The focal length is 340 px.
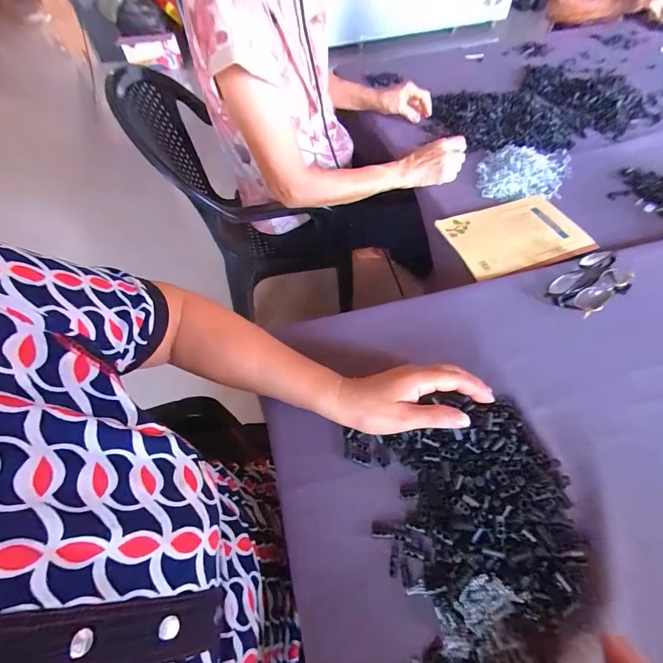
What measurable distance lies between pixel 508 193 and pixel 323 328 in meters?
0.458

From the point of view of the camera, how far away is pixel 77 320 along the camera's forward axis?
23.1cm

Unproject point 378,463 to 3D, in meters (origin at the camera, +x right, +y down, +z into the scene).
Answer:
(0.049, 0.137, 0.353)

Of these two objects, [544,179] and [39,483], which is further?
[544,179]

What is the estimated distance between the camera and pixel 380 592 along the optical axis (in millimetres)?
299

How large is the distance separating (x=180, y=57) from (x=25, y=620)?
9.004ft

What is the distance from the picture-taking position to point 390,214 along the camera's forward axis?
76.8cm

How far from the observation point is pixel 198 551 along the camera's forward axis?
0.704 ft

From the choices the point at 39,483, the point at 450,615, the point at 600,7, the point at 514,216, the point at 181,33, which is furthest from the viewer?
the point at 181,33

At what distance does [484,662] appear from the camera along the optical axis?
26.9 centimetres

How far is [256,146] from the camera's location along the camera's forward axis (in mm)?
552

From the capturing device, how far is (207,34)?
455 mm

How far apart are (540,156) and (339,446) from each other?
2.316 ft

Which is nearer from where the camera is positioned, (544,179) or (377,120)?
(544,179)

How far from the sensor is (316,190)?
1.895ft

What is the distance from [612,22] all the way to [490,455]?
174.5cm

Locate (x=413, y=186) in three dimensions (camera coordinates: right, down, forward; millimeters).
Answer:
(159, -280, 657)

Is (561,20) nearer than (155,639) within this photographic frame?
No

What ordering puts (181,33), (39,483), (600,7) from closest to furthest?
1. (39,483)
2. (600,7)
3. (181,33)

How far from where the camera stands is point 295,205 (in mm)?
605

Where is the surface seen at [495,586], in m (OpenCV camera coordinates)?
(0.140, 0.216, 0.288)

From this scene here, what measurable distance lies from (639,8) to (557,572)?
1.700 m

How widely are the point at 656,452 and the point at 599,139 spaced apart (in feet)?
2.365
